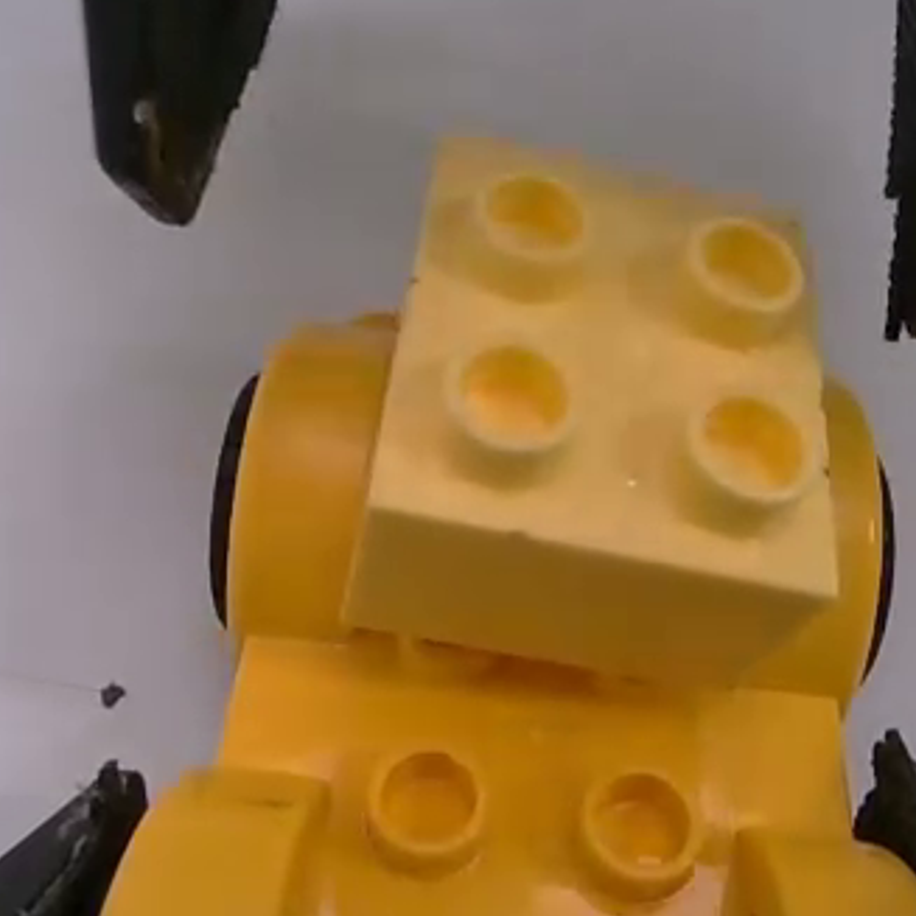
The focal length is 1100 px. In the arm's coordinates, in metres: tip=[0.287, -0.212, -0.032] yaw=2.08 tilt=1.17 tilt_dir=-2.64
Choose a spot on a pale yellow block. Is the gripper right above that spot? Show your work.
Pale yellow block: at (589, 429)
Spot straight below the gripper: (477, 836)
Gap right in the image ≈ 0.007 m
Gap up in the image ≈ 0.015 m
Image right, in the arm's axes = (cos(yaw), sin(yaw)) = (cos(2.08), sin(2.08)) = (-0.487, 0.873)
Image up, in the arm's axes = (-sin(yaw), cos(yaw)) = (-0.873, -0.487)
Move = gap right × image right + gap up × image up = 0.007 × (-0.487, 0.873) + 0.015 × (-0.873, -0.487) = (-0.017, -0.001) m
Goal = tip + move = (0.287, -0.212) + (-0.017, -0.001) = (0.270, -0.213) m
Length of the move = √((-0.017)² + (-0.001)²) = 0.017 m
Lined up (within 0.02 m)? 0.017 < 0.02, so yes
